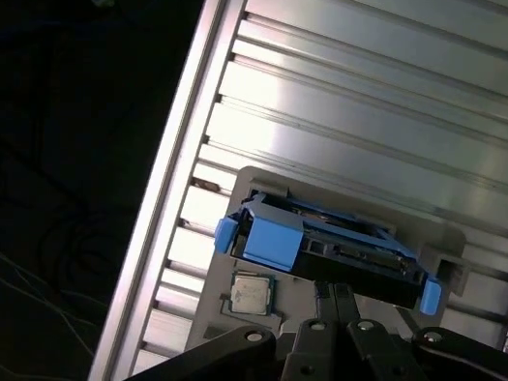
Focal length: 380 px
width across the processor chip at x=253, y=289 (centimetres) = 3.4
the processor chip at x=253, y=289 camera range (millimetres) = 331
